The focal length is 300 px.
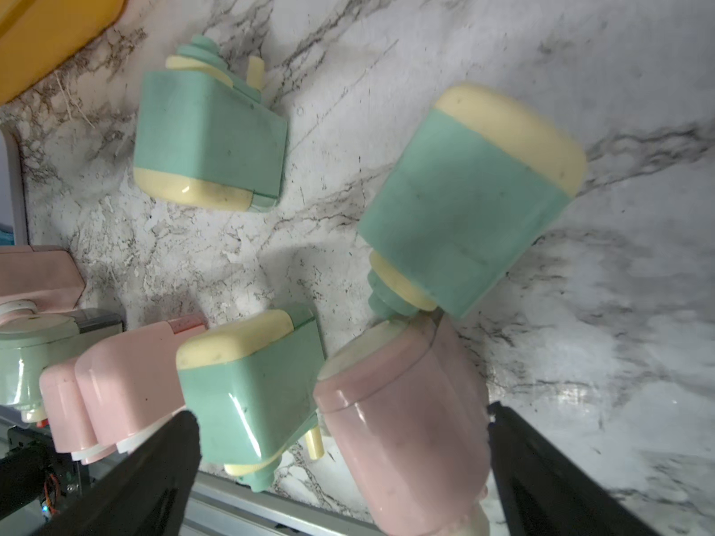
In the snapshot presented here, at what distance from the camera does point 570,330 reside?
6.32 inches

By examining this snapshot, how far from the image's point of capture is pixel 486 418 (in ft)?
0.496

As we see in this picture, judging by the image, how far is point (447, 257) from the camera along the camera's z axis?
0.106 meters

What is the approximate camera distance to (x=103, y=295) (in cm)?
32.1

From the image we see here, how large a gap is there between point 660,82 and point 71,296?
509 mm

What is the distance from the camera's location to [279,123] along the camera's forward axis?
0.657 feet

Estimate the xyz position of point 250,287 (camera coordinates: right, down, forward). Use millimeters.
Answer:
(-88, 14, 240)

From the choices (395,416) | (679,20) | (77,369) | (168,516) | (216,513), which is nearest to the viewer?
(168,516)

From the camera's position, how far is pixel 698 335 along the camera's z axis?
143mm

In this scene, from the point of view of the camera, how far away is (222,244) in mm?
248

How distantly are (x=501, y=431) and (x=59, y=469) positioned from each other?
51.8cm

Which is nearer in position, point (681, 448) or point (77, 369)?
point (681, 448)

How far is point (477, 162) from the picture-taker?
0.319 ft

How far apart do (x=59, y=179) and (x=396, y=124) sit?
0.419 meters

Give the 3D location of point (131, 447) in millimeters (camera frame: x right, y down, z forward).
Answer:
(-152, 113, 197)

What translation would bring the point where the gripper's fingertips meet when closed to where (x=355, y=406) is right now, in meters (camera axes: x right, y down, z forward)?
(0.004, 0.000, 0.017)

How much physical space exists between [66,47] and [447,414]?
0.458 meters

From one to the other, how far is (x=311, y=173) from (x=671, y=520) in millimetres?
257

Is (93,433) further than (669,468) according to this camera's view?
Yes

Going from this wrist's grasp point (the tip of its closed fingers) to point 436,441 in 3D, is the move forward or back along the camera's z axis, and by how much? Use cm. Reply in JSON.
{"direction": "forward", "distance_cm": 1.7}

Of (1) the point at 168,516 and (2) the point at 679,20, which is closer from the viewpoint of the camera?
(1) the point at 168,516

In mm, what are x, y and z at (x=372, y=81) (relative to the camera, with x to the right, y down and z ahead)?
(9, -112, 190)

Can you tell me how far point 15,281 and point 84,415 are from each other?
6.98 inches

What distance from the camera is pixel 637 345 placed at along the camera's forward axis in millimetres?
151

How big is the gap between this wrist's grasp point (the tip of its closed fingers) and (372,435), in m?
0.021

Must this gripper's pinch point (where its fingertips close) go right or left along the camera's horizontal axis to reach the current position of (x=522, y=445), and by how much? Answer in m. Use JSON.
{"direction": "right", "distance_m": 0.047}

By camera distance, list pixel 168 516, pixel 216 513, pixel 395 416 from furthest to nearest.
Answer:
pixel 216 513 → pixel 395 416 → pixel 168 516
